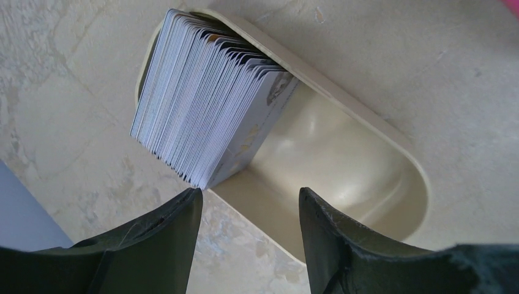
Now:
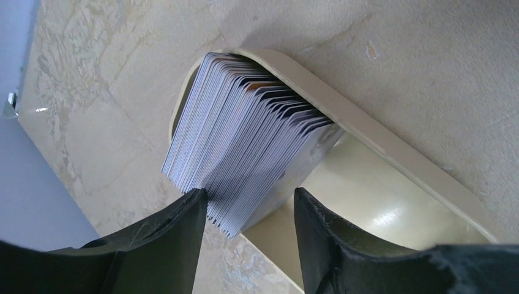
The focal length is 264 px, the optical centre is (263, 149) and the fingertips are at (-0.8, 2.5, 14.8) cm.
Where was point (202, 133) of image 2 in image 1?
[169, 88]
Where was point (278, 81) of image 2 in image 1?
[236, 35]
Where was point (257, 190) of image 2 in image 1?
[221, 140]
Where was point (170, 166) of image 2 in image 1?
[139, 125]
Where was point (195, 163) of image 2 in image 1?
[164, 119]
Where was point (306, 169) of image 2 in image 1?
[266, 123]
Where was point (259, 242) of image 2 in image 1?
[229, 200]
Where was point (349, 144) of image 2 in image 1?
[305, 101]
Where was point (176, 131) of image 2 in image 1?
[143, 92]
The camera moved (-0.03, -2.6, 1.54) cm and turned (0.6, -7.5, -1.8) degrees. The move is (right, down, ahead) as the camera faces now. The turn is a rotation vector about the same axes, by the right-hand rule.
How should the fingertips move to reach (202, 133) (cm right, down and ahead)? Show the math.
In image 1: (169, 88)
Lens distortion: small
Without the rotation = (169, 88) rotated by (-0.6, 7.5, 1.8) degrees = (208, 91)
Shift in y = 91 - 133 = -42 px
Pixels from centre = 91 - 149 = -58 px
Depth = (focal length * move down - pixels from centre * move ahead) / shift = (264 * (-2.6) - (-58) * 1.54) / (-42) = (-686.4 - (-89.32)) / (-42) = -597.08 / (-42) = 14.2 cm
Right of the camera = (x - centre x) * depth / focal length = (202 - 263) * 14.2 / 264 = -3.3 cm
Down from the camera = (y - centre y) * depth / focal length = (133 - 149) * 14.2 / 264 = -0.9 cm
Offset = (right, down, depth) - fingertips = (-3.3, -0.9, 14.2) - (-0.8, 2.5, 14.8) = (-2.5, -3.4, -0.6) cm
Between the fingers? no
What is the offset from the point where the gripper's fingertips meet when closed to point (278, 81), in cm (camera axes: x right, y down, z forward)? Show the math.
In image 1: (236, 35)
Lens distortion: small
Without the rotation = (236, 35) rotated by (-0.6, 7.5, 1.8) degrees = (274, 38)
Shift in y = 38 - 81 = -43 px
Pixels from centre = 38 - 149 = -111 px
Depth = (focal length * move down - pixels from centre * move ahead) / shift = (264 * (-2.6) - (-111) * 1.54) / (-43) = (-686.4 - (-170.94)) / (-43) = -515.46 / (-43) = 12.0 cm
Right of the camera = (x - centre x) * depth / focal length = (278 - 263) * 12.0 / 264 = 0.7 cm
Down from the camera = (y - centre y) * depth / focal length = (81 - 149) * 12.0 / 264 = -3.1 cm
Offset = (right, down, depth) - fingertips = (0.7, -3.1, 12.0) - (-0.8, 2.5, 14.8) = (1.5, -5.6, -2.8) cm
Between the fingers? no
